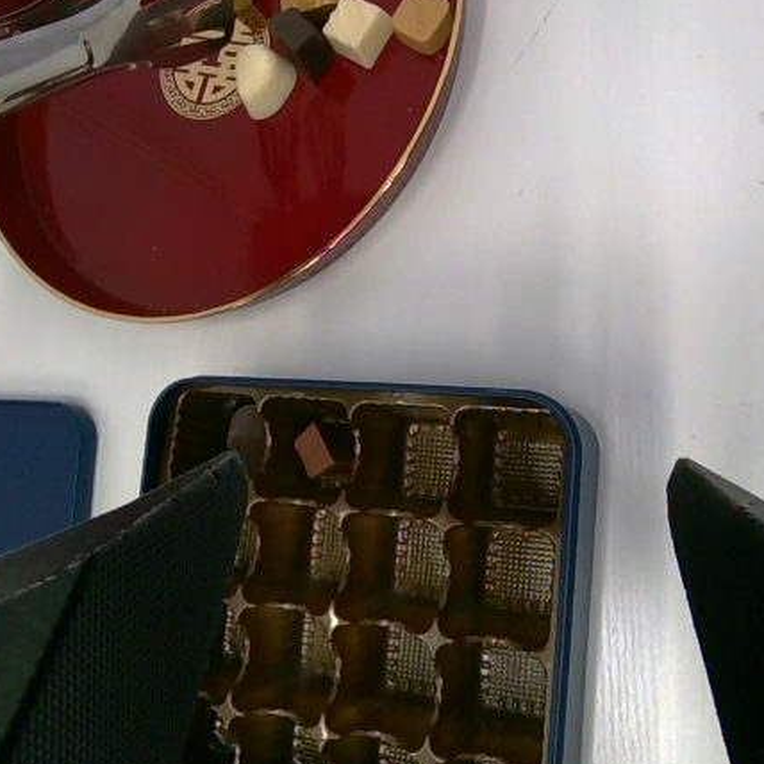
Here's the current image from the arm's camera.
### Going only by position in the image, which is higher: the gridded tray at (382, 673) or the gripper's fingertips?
The gripper's fingertips.

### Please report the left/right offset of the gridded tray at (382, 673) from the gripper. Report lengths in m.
0.034 metres left.

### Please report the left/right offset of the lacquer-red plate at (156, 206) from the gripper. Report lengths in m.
0.168 metres left.

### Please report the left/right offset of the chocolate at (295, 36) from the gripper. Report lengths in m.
0.081 metres left.

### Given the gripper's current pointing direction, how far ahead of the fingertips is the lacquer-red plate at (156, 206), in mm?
236 millimetres.

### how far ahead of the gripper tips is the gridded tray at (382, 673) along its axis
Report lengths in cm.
1.6 centimetres.

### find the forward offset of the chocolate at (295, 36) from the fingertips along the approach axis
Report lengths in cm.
26.1 centimetres.

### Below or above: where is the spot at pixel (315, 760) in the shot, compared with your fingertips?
Below.

